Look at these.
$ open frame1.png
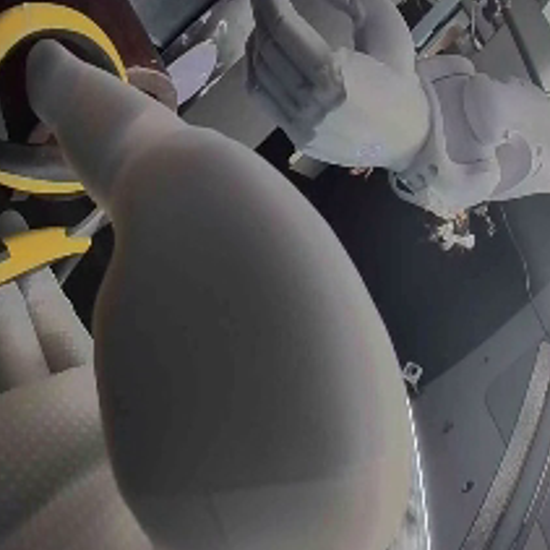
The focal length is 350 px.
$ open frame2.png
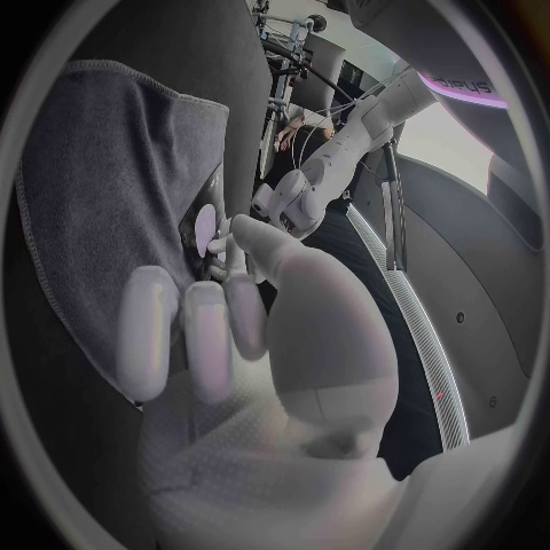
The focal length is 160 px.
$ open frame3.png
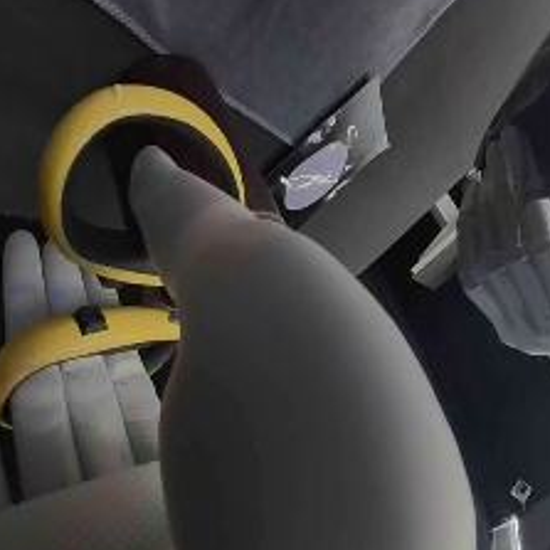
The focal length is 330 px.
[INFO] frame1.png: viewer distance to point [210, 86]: 412 mm.
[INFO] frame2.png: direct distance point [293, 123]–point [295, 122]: 24 mm.
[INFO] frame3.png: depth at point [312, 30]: 225 mm.
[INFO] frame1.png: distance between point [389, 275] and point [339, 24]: 1913 mm.
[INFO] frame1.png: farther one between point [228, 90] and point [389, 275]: Point [389, 275].
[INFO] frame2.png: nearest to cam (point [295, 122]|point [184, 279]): Point [184, 279].
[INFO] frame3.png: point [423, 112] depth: 389 mm.
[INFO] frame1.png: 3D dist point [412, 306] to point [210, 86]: 2145 mm.
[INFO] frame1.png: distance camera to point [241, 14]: 322 mm.
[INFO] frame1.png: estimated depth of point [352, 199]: 2318 mm.
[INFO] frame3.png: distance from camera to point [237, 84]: 229 mm.
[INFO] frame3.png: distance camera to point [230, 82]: 224 mm.
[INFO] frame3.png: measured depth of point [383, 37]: 263 mm.
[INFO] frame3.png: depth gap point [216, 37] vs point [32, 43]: 64 mm.
